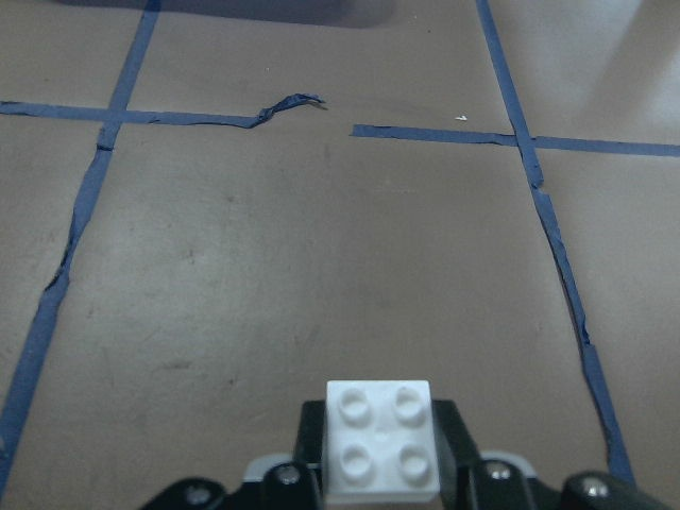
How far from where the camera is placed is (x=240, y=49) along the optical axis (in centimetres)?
32.2

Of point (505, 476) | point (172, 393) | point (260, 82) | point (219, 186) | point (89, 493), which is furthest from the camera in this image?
point (260, 82)

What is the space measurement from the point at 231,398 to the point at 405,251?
0.108 meters

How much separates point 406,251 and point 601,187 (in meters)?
0.128

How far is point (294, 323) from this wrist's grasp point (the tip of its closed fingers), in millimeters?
74

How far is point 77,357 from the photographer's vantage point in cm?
20.3

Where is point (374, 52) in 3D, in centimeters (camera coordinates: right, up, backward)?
(2.2, 13.7, -33.4)

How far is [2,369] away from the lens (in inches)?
7.77

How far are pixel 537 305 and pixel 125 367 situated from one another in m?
0.187

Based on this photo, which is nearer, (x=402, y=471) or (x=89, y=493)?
(x=402, y=471)

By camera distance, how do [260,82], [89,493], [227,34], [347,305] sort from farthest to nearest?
[227,34] → [260,82] → [347,305] → [89,493]

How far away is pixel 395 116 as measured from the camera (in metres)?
0.301

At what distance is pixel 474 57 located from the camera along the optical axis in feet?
1.117

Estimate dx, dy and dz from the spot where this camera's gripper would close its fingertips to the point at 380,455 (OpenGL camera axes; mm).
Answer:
(-1, 2, 22)

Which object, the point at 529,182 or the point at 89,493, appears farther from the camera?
the point at 529,182

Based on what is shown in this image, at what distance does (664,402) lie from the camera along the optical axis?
0.709 ft

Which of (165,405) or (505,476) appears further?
(165,405)

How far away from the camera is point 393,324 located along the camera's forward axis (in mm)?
225

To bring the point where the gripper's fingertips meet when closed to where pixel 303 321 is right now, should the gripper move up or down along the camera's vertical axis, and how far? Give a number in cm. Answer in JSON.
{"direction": "up", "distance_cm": 2.8}

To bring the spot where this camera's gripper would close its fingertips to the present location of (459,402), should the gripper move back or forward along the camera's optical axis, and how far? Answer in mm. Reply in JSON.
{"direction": "forward", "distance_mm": 48}

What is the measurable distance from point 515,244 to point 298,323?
0.395ft

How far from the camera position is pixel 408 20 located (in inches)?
14.14

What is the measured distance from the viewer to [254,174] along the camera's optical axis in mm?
265

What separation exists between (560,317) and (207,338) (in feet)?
0.536

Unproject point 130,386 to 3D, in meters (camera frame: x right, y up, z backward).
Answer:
(-0.085, -0.053, -0.198)

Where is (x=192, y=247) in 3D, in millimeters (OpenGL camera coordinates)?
(-72, 4, -237)

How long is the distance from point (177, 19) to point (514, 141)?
23.6 centimetres
